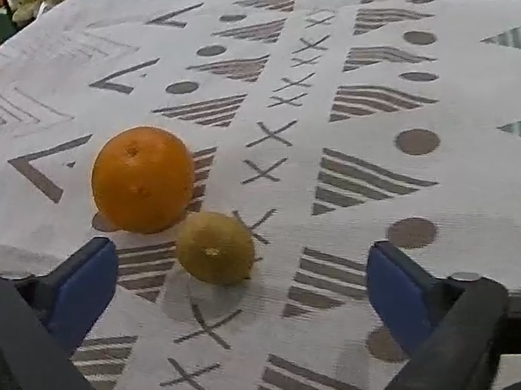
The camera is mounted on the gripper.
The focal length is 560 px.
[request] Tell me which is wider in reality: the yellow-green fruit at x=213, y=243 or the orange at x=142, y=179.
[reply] the orange
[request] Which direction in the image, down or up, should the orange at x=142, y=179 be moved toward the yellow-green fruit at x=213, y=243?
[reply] down
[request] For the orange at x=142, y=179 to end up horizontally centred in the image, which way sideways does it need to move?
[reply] right
